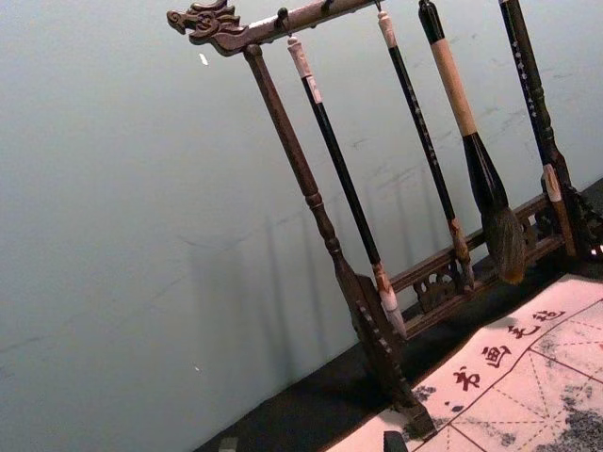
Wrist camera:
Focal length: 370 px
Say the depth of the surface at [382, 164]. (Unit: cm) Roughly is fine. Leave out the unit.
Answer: 41
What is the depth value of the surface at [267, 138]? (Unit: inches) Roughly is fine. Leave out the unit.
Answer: 15
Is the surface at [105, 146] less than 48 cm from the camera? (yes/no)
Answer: yes
